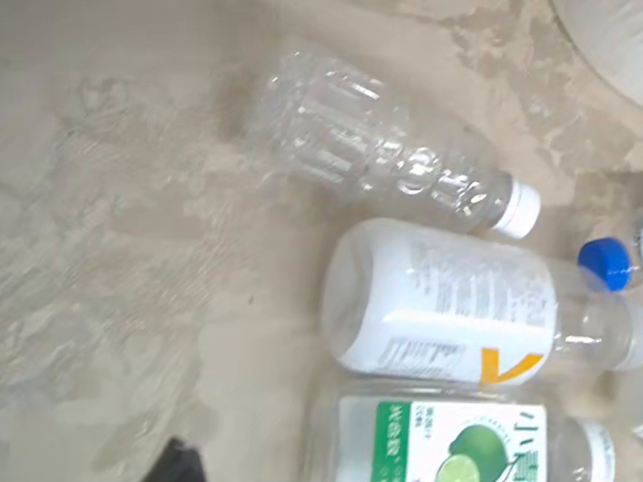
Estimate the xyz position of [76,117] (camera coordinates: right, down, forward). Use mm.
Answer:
(-106, -56, 334)

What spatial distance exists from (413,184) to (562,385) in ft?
0.522

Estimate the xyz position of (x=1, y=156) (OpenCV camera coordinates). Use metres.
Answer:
(-0.129, -0.038, 0.324)

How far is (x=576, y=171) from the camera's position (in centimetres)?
41.1

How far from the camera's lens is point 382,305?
0.947 feet

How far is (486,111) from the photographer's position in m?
0.398

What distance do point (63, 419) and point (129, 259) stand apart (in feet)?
0.204

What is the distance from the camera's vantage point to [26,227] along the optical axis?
1.058ft

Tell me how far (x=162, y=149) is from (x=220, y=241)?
0.050 meters

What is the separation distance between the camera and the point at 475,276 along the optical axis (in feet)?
0.990

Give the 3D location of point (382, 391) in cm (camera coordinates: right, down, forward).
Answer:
(3.2, 6.5, 32.6)

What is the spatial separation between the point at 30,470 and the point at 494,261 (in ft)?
0.652

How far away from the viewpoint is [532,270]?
316 millimetres

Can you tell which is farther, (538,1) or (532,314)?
(538,1)

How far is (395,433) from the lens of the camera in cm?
30.7

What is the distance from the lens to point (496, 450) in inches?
12.59

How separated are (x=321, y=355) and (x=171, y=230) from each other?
91mm

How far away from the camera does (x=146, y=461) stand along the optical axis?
0.320m

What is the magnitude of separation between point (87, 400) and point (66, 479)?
2.7 cm
